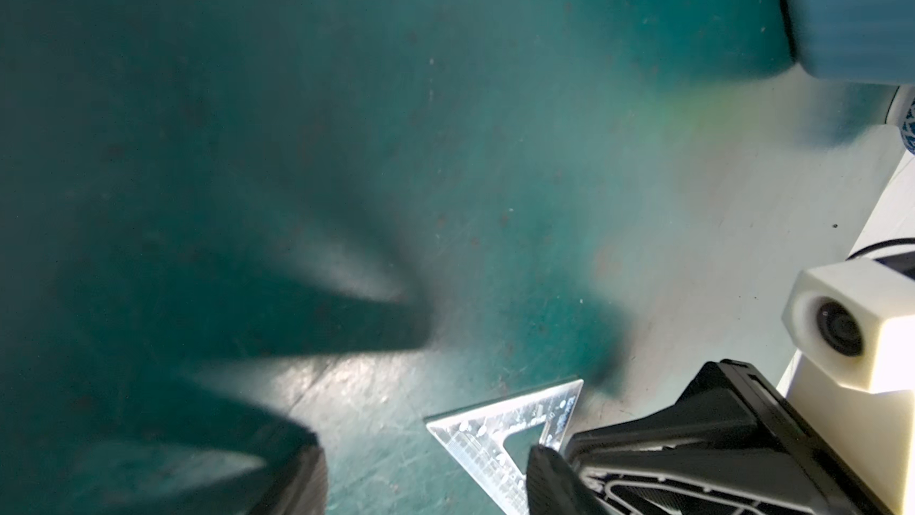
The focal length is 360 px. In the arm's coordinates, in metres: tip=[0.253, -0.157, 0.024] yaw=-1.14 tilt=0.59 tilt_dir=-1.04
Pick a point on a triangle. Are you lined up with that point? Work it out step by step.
Triangle: pixel (471, 431)
Spot straight below the gripper: (398, 425)
Error right in the image ≈ 0.029 m
Error up in the image ≈ -0.020 m
Image right, in the arm's axes = (cos(yaw), sin(yaw)) = (cos(-1.14), sin(-1.14)) = (0.418, -0.909)
Image up, in the arm's axes = (-sin(yaw), cos(yaw)) = (0.909, 0.418)
Move = error right × image right + error up × image up = 0.029 × (0.418, -0.909) + (-0.020) × (0.909, 0.418) = (-0.006, -0.035) m
New position = tip + move = (0.253, -0.157) + (-0.006, -0.035) = (0.247, -0.192) m
Distance to move = √((-0.006)² + (-0.035)²) = 0.036 m
Lined up (within 0.02 m)? 0.036 ≥ 0.02, so no
